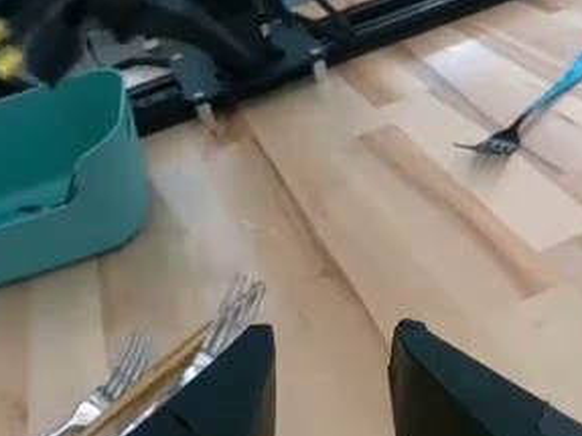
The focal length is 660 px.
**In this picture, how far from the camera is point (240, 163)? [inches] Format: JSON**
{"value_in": 19.4}

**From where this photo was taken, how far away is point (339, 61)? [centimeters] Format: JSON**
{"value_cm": 59.6}

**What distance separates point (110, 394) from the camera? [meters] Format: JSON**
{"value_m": 0.330}

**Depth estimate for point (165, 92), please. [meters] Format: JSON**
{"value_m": 0.578}

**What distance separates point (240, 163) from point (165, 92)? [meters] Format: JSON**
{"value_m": 0.131}

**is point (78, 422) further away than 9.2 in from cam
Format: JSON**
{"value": true}

